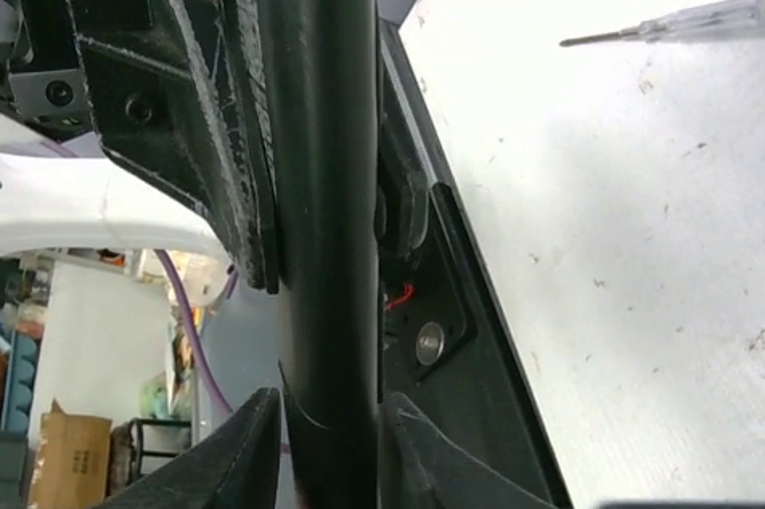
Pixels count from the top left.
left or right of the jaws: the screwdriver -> right
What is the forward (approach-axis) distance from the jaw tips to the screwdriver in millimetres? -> 194mm
